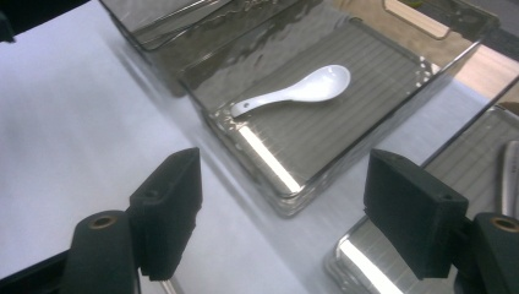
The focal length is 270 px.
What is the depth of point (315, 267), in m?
0.228
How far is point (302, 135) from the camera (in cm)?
28.5
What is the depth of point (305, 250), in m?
0.235
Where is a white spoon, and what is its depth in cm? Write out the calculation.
Position in the image: (321, 86)
Endpoints: (231, 114), (348, 75)
Apparent size = sqrt((348 - 231)^2 + (114 - 75)^2) = 123 px
True size ≈ 13.4 cm
Distance = focal length * true size / apparent size = 270 * 13.4 / 123 = 29.4 cm
